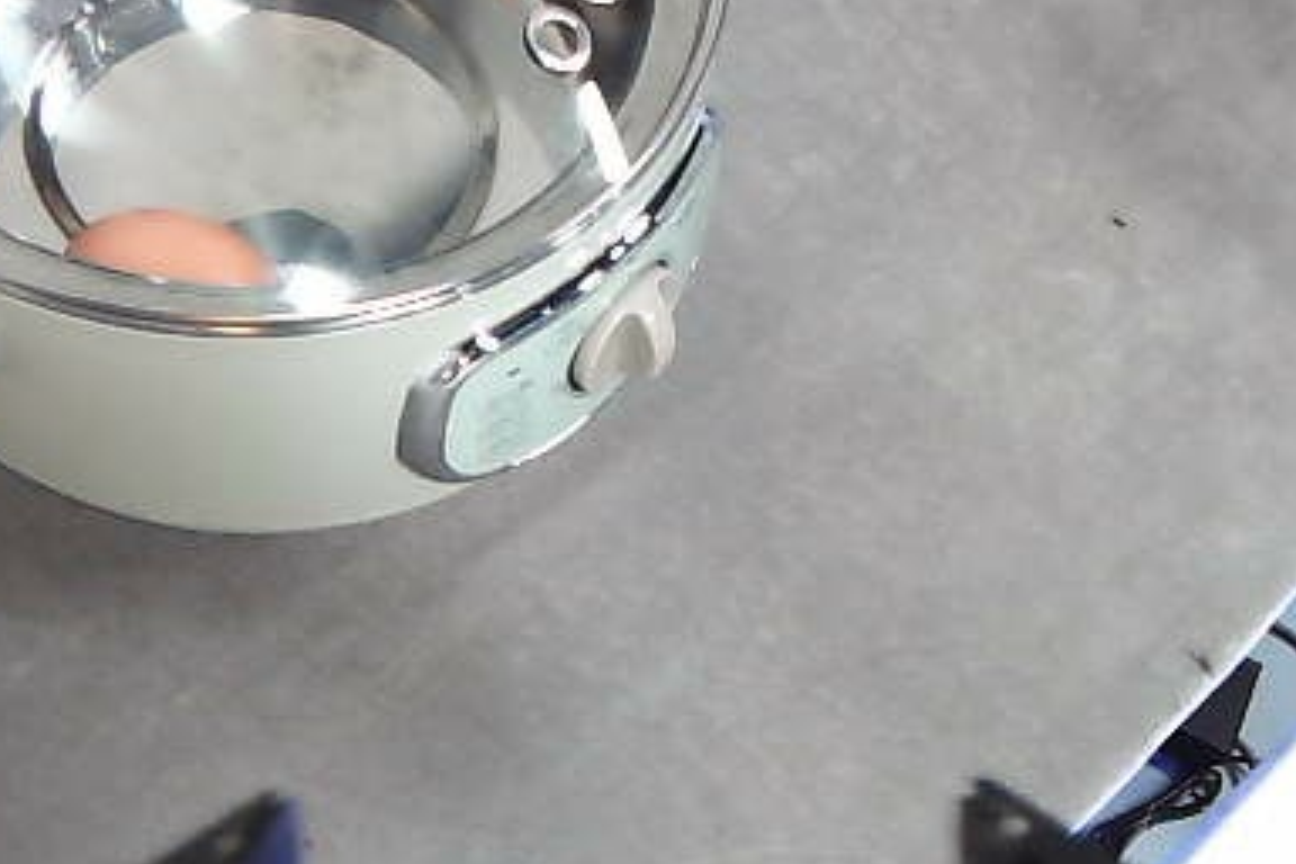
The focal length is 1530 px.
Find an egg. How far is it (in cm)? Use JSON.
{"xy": [183, 248], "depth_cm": 37.4}
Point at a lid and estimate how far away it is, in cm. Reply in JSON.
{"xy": [183, 21], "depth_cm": 48.9}
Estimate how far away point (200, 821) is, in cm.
42.3
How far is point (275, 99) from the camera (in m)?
0.490
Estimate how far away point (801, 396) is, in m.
0.499
